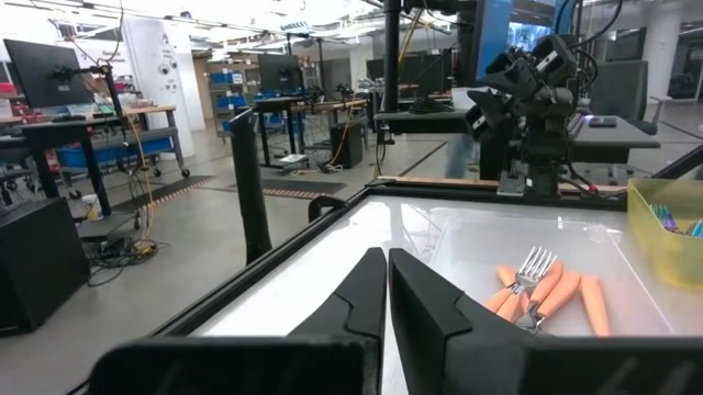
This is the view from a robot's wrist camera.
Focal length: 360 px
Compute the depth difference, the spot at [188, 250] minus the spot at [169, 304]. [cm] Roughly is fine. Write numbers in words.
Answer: sixty-eight centimetres
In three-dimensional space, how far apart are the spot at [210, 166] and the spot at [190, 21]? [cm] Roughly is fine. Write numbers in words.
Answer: two hundred seventeen centimetres
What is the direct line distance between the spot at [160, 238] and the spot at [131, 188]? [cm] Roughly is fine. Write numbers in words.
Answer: one hundred fifty centimetres
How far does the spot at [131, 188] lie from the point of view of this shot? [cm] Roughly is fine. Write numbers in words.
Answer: four hundred six centimetres
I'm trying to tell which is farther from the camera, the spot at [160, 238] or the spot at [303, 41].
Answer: the spot at [303, 41]
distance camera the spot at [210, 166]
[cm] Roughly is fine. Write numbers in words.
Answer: five hundred thirty-six centimetres
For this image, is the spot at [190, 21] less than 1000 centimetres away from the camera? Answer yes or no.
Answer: yes
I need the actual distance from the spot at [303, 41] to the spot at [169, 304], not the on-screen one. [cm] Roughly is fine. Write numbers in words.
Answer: four hundred sixty-seven centimetres
